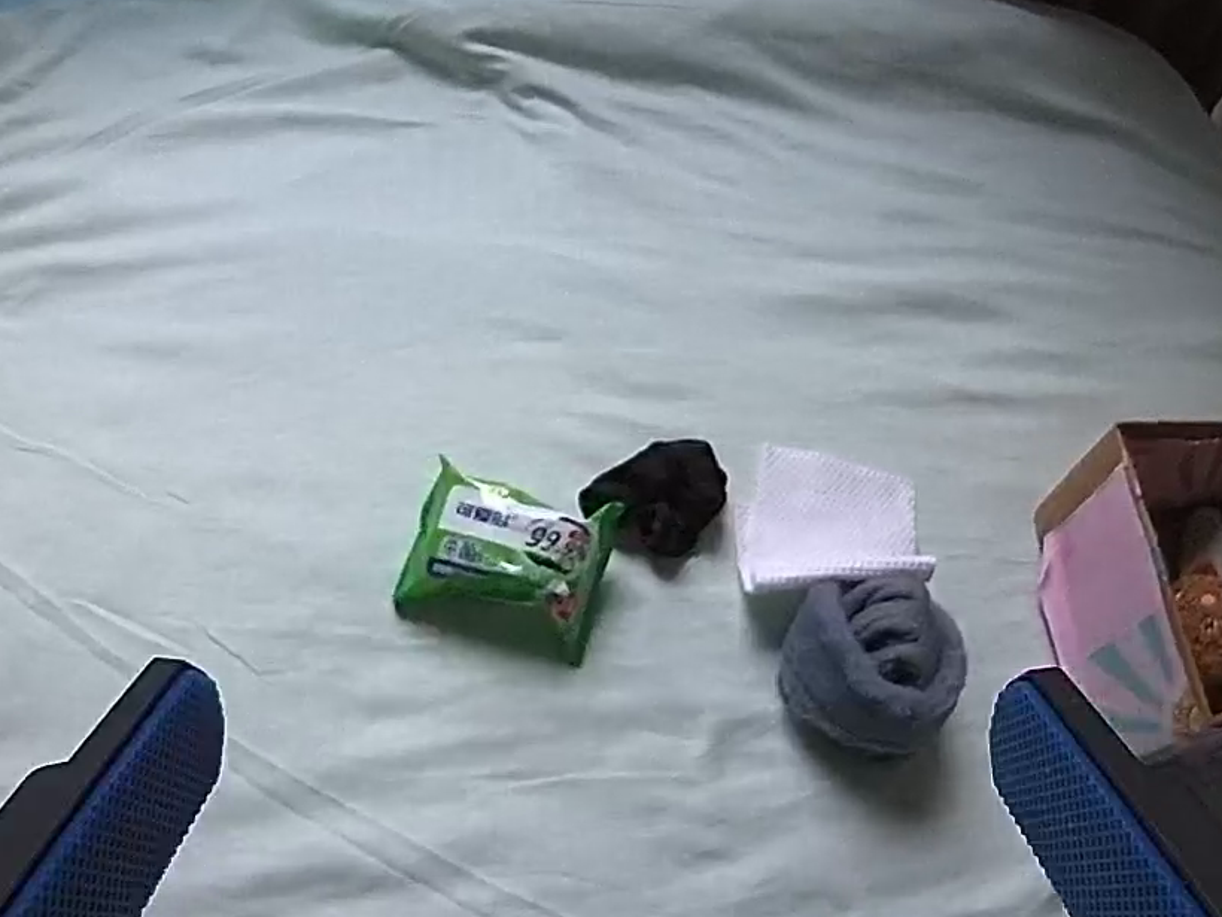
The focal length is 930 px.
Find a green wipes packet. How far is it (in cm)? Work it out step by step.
Position in the image: (489, 543)
Opposite edges: (419, 530), (600, 586)
Span in the image = sqrt((600 - 419)^2 + (586 - 530)^2) = 189 px
Actual span ≈ 8.8 cm
Distance from the camera = focal length * actual span / span in the image = 930 * 8.8 / 189 = 43.3 cm
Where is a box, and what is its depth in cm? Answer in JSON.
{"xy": [1118, 644], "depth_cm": 42.0}
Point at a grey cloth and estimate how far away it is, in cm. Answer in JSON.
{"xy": [871, 671], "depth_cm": 38.9}
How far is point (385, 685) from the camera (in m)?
0.406
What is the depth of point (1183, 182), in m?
0.727
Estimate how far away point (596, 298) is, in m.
0.551
